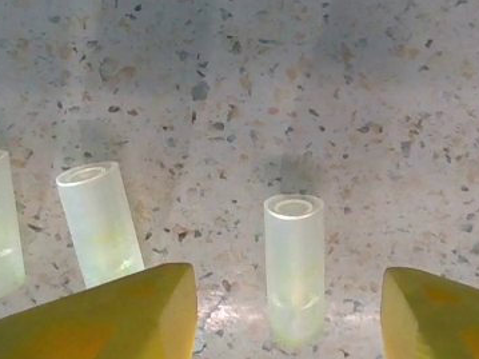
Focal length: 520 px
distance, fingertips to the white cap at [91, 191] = 2 inches
